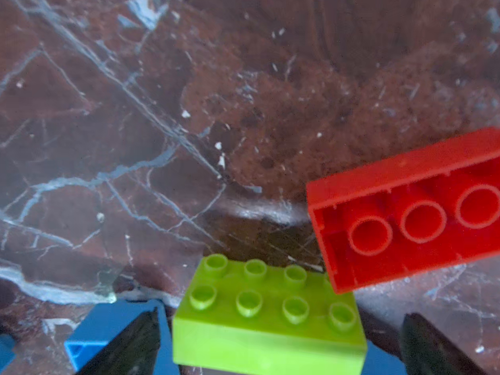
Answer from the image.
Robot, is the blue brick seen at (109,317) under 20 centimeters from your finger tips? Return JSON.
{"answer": true}
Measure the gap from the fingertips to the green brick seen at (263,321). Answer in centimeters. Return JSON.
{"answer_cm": 0.5}
